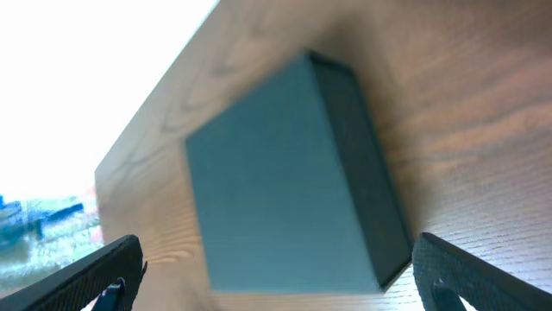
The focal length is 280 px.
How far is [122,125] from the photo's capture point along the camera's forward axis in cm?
70.0

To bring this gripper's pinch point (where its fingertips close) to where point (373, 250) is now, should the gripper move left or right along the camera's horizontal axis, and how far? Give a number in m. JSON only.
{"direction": "right", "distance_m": 0.068}

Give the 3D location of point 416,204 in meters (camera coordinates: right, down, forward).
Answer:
(0.122, 0.043, 0.237)

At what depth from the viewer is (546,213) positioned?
183 millimetres

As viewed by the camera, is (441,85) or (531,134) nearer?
(531,134)

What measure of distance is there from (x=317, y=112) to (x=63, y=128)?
685mm

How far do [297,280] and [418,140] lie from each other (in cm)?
15.3

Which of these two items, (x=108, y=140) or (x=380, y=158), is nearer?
(x=380, y=158)

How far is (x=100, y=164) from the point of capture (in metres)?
0.831

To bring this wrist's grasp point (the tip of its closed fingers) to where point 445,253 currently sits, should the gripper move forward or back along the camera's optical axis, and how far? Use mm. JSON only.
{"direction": "back", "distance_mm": 18}

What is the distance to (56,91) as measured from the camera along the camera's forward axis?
1.749 ft

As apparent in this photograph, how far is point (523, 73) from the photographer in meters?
0.188

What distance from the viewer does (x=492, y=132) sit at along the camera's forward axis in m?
0.200

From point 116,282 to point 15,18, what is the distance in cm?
49.2

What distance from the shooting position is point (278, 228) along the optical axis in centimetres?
23.4

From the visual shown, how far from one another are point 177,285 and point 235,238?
33.8cm

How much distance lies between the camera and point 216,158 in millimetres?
288

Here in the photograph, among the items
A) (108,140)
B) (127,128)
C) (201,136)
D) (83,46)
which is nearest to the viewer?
(201,136)

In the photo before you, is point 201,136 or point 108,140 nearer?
point 201,136

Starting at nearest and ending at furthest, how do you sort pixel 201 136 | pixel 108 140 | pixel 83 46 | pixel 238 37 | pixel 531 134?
pixel 531 134, pixel 201 136, pixel 238 37, pixel 83 46, pixel 108 140

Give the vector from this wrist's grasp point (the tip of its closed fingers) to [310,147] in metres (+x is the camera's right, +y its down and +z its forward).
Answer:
(0.028, -0.040, 0.114)

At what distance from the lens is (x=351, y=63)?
0.272 meters

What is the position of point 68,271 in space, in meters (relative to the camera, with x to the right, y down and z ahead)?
(-0.051, 0.029, 0.069)

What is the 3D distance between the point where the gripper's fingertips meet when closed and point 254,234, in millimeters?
164

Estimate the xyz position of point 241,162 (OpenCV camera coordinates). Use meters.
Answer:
(-0.029, 0.008, 0.262)

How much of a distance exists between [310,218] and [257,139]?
8.2 cm

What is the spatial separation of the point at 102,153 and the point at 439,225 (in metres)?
0.860
